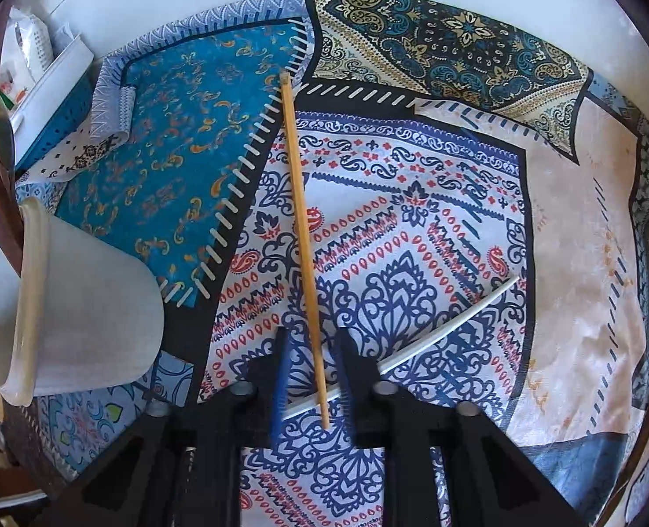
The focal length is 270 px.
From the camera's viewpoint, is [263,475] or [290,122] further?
[290,122]

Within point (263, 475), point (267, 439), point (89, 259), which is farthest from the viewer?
point (263, 475)

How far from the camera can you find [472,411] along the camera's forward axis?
6.3 centimetres

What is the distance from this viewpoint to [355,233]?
0.137m

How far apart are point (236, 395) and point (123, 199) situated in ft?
0.579

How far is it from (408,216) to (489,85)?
0.515ft

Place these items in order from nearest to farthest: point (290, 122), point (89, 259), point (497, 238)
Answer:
point (89, 259) → point (497, 238) → point (290, 122)

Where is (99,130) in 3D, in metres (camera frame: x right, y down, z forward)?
(-0.190, -0.117, 0.151)

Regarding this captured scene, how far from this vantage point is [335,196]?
0.474 feet

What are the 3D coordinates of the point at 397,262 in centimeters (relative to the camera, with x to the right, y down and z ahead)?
(3.6, -0.1, 13.3)

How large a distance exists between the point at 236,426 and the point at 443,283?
0.369ft

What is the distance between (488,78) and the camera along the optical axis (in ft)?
0.504

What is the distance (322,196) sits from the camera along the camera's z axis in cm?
14.5

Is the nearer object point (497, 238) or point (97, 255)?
point (97, 255)

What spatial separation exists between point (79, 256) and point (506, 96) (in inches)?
11.79

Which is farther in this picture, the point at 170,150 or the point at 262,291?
the point at 170,150

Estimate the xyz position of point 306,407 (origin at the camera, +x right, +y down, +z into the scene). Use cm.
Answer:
(-0.8, 6.9, 11.7)

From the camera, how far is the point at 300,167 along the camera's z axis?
0.149 meters

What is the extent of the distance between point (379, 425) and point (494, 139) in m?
0.184

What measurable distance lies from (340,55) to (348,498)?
1.001ft

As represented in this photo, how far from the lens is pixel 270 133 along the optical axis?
16.0 cm

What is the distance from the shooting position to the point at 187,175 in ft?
0.516

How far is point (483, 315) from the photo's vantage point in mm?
121
